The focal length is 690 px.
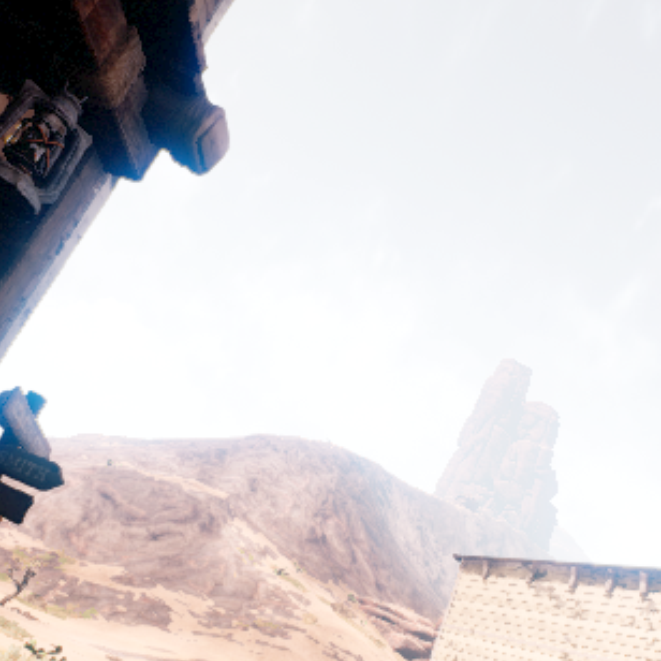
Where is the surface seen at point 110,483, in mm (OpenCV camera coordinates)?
(-15271, 10814, 45762)

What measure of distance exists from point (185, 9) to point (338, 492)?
62.3m

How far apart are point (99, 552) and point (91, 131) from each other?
141ft

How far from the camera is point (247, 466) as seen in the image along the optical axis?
195 ft

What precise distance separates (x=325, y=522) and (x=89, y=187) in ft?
186

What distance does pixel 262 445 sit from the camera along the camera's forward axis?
63.9 m

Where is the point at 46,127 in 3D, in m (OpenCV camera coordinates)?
(-0.93, -0.64, 2.26)

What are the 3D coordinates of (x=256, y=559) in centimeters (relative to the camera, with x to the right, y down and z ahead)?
(-482, 1482, 4241)

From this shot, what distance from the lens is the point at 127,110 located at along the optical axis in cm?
253

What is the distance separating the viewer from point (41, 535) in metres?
39.5

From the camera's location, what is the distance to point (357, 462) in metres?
73.6

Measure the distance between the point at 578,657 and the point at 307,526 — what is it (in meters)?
40.3

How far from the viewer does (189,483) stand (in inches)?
1979

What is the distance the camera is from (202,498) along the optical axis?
4608 cm

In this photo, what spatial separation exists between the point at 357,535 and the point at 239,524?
1561 cm

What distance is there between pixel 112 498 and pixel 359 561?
71.4ft

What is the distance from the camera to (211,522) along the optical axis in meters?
44.3

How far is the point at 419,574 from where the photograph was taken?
67.4m
